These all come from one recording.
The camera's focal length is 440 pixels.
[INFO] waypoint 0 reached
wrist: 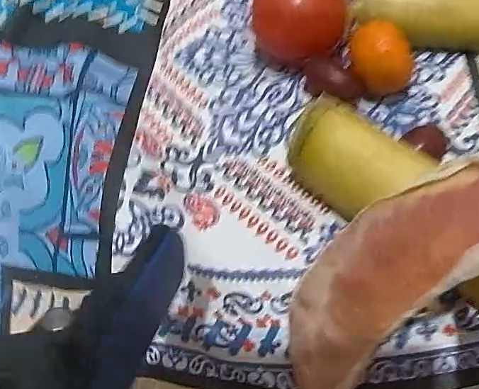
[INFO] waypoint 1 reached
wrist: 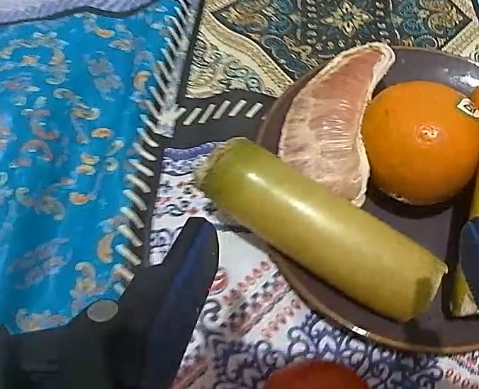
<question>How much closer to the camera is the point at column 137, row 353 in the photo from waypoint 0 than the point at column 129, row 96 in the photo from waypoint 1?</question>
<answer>16.7 centimetres</answer>
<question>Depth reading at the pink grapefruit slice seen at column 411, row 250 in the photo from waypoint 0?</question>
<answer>About 10.5 centimetres</answer>
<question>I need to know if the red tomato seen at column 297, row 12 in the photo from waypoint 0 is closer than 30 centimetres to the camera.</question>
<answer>Yep</answer>
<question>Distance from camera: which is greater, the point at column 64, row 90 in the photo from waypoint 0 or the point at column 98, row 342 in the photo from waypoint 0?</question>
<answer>The point at column 64, row 90 in the photo from waypoint 0</answer>
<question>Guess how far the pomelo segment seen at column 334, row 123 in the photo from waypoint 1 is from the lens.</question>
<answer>About 21.4 centimetres</answer>
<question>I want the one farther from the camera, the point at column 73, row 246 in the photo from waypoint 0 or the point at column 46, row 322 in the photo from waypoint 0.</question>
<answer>The point at column 73, row 246 in the photo from waypoint 0</answer>
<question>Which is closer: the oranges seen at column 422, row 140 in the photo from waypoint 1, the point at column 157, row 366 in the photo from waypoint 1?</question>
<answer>The point at column 157, row 366 in the photo from waypoint 1</answer>
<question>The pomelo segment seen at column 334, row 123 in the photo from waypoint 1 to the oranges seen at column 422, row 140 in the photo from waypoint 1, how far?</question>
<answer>About 4.7 centimetres</answer>
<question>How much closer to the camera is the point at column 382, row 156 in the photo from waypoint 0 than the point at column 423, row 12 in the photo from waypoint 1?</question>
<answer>15.1 centimetres</answer>
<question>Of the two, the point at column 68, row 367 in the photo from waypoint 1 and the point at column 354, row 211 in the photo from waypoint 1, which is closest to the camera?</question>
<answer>The point at column 68, row 367 in the photo from waypoint 1</answer>
